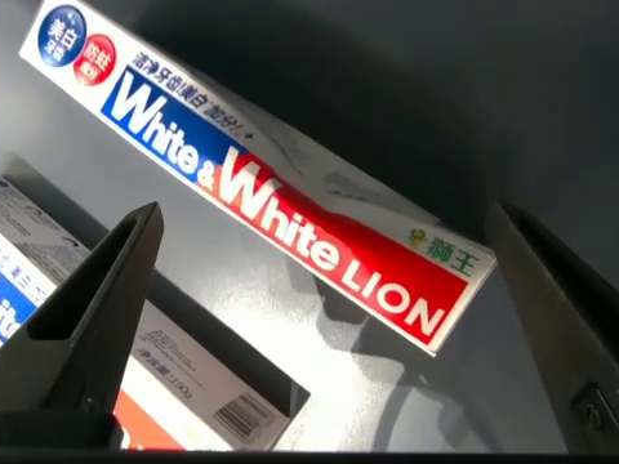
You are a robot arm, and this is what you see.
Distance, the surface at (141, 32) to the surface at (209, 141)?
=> 12.4 centimetres
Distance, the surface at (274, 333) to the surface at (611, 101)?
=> 16.5 centimetres
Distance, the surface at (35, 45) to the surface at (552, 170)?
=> 22.2 centimetres
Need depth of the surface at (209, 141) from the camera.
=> 14.5 centimetres
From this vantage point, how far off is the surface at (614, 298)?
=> 8.4 centimetres
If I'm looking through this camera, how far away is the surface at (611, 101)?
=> 16.6 centimetres
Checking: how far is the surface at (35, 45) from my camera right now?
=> 17.5 centimetres
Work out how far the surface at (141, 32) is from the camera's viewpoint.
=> 22.3 centimetres
